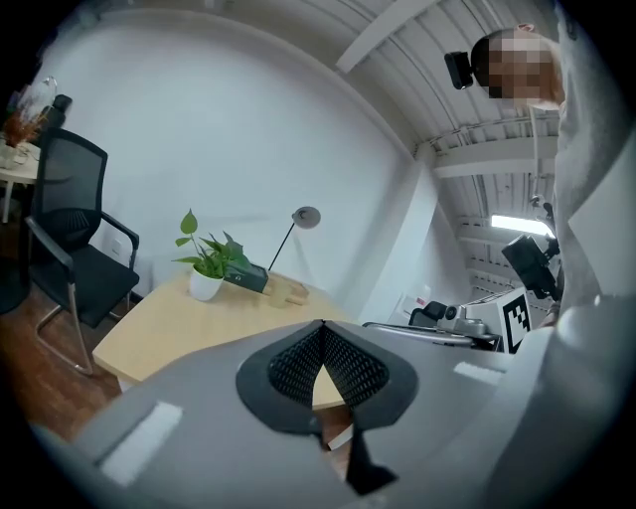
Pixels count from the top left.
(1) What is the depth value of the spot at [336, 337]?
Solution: Approx. 9.1cm.
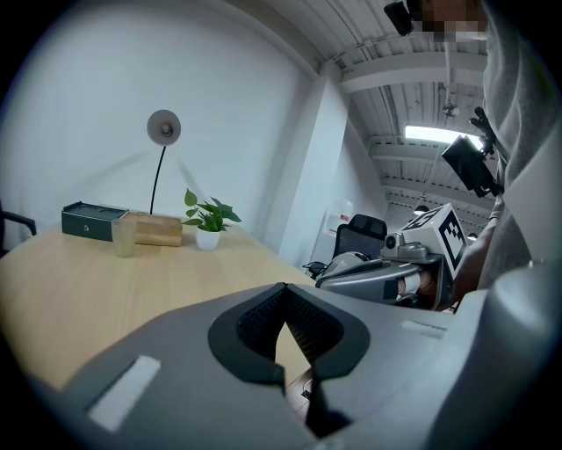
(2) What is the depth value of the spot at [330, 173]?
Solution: Approx. 132.1cm.
